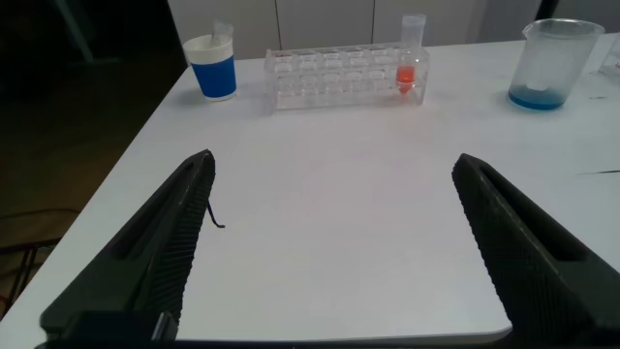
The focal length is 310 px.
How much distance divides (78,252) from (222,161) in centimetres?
18.1

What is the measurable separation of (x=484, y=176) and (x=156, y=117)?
1.696 feet

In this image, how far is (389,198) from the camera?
33.9cm

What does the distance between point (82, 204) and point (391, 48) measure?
164.2cm

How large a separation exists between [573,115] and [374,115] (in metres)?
0.272

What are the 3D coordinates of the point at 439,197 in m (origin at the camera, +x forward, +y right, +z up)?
(0.334, 0.145, -0.026)

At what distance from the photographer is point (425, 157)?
1.262ft

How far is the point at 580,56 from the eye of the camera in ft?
1.301

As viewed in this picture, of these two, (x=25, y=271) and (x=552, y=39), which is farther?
(x=25, y=271)

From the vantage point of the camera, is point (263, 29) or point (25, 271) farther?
point (263, 29)

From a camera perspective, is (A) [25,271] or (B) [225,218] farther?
(A) [25,271]

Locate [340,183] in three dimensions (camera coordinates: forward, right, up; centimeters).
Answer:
(36.0, 4.2, -1.2)

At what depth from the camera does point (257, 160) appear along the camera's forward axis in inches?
15.96

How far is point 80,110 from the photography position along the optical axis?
7.558 ft

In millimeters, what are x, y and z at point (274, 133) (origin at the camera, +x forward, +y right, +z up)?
(451, -42, 57)

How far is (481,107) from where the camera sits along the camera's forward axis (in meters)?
0.464

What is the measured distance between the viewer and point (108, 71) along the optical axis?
2.830m

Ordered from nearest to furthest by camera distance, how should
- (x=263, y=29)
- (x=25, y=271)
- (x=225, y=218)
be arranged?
(x=225, y=218) → (x=25, y=271) → (x=263, y=29)

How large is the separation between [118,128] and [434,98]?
2.129 m

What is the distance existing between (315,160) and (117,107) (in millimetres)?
2392

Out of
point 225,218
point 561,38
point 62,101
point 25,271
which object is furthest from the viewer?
point 62,101

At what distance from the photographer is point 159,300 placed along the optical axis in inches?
2.89

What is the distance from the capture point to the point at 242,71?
2.066ft
